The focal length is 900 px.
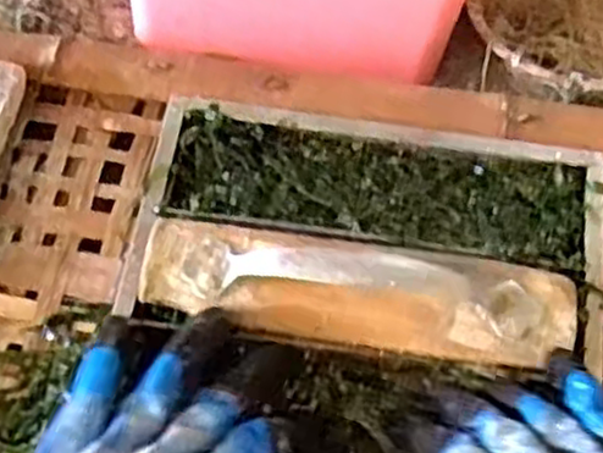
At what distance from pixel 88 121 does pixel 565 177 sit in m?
0.28

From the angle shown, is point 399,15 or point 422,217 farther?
point 399,15

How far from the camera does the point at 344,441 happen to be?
43.9cm

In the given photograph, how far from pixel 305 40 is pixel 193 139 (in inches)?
6.40

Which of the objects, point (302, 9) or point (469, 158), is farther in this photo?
point (302, 9)

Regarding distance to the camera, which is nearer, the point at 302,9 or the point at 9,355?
the point at 9,355

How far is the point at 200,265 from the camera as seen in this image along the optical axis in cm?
45.4

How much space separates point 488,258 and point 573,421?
0.10m

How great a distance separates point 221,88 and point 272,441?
221mm

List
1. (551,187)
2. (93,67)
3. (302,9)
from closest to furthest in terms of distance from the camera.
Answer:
(551,187) < (93,67) < (302,9)

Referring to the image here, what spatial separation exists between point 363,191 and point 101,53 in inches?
7.23

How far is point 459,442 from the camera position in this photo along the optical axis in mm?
399

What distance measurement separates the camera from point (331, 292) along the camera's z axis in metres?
0.45

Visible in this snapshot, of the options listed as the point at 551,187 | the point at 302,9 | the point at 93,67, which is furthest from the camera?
the point at 302,9

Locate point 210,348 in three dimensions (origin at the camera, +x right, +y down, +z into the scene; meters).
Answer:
(-0.043, 0.058, 0.432)

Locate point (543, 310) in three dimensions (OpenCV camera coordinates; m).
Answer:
(0.122, 0.042, 0.446)

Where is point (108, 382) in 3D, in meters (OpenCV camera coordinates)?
(-0.086, 0.069, 0.404)

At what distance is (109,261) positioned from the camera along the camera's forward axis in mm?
496

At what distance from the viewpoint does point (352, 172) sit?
497 mm

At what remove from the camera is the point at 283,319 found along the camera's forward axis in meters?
0.45

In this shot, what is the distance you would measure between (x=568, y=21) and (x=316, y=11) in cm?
23.8

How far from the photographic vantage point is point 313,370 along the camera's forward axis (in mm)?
453

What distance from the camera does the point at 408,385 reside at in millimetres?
445
